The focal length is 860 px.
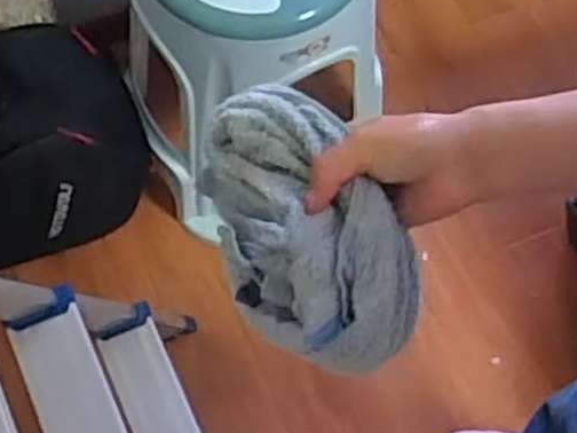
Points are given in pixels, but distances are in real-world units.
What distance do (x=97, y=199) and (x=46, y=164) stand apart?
11.1cm

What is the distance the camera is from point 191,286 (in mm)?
1419

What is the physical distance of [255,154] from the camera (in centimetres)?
51.9

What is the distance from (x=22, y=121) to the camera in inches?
47.59

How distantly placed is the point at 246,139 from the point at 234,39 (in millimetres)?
567

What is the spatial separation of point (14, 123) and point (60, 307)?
1.233ft

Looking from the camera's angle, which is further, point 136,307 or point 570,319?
point 570,319

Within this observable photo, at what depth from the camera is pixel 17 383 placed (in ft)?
3.010

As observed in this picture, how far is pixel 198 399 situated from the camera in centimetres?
137.4

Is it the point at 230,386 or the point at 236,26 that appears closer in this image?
the point at 236,26

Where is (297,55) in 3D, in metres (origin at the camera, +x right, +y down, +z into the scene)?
(0.010, -0.203, 1.100)

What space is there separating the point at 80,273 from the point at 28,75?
356 mm

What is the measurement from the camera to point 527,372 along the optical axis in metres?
1.428

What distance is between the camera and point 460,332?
1.436 meters

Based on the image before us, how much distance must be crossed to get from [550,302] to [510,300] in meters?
0.066

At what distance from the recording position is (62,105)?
124.2 centimetres

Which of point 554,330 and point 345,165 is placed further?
point 554,330

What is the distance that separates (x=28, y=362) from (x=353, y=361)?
621 millimetres

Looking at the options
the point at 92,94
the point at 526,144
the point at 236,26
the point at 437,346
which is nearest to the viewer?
the point at 526,144

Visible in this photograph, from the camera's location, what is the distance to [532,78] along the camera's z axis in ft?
5.808

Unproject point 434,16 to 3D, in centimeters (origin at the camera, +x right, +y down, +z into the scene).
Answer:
(28.6, -39.2, 172.2)

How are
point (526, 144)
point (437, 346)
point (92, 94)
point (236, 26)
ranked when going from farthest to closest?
point (437, 346)
point (92, 94)
point (236, 26)
point (526, 144)

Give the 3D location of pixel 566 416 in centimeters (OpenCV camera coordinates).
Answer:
(30.4, 22.0, 94.6)
